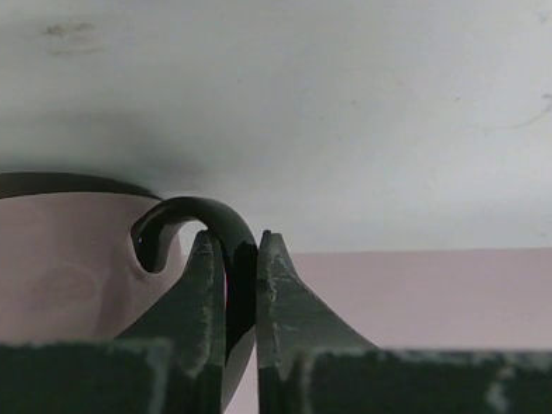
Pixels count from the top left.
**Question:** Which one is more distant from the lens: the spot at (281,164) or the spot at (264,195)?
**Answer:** the spot at (264,195)

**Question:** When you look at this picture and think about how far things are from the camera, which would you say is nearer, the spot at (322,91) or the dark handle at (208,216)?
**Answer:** the spot at (322,91)

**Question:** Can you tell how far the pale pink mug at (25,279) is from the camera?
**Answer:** approximately 0.130 m

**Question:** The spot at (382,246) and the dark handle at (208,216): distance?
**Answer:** approximately 0.117 m

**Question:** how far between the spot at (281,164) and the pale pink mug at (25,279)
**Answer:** approximately 0.072 m

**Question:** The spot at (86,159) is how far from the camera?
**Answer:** approximately 0.151 m

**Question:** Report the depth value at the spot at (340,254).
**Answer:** approximately 0.311 m

